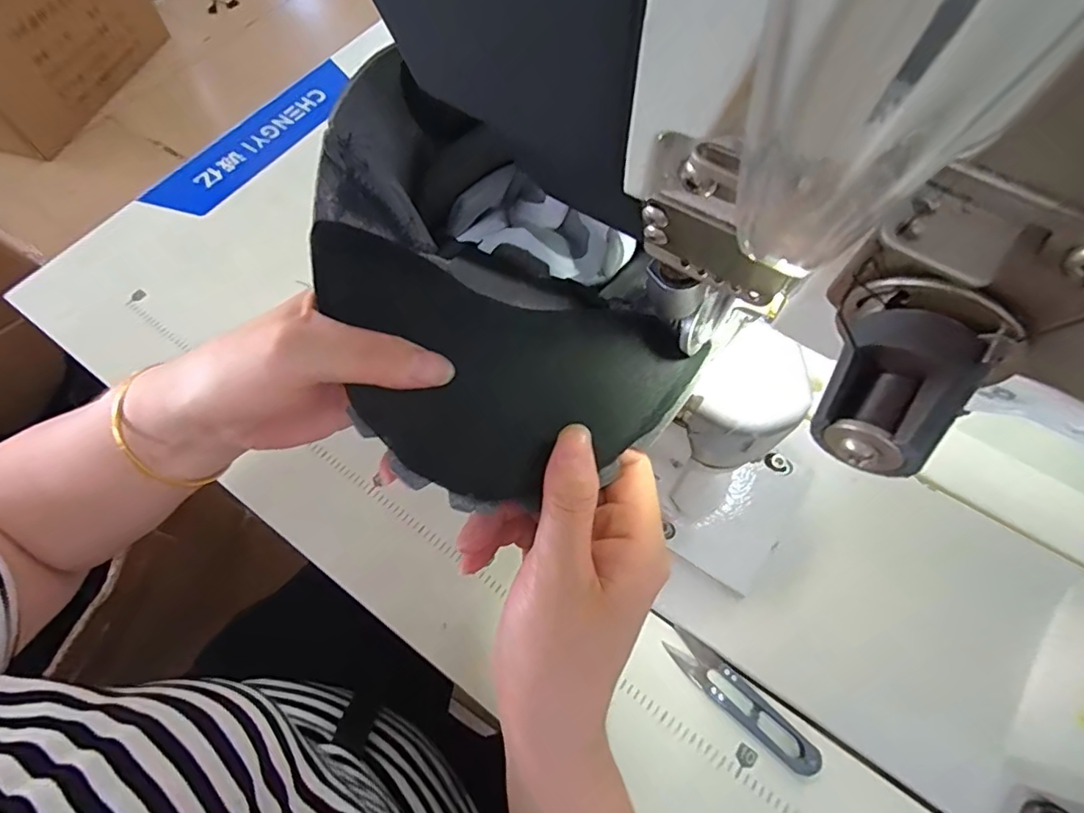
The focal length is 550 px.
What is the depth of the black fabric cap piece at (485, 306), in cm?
24.9
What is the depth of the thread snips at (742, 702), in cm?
34.7
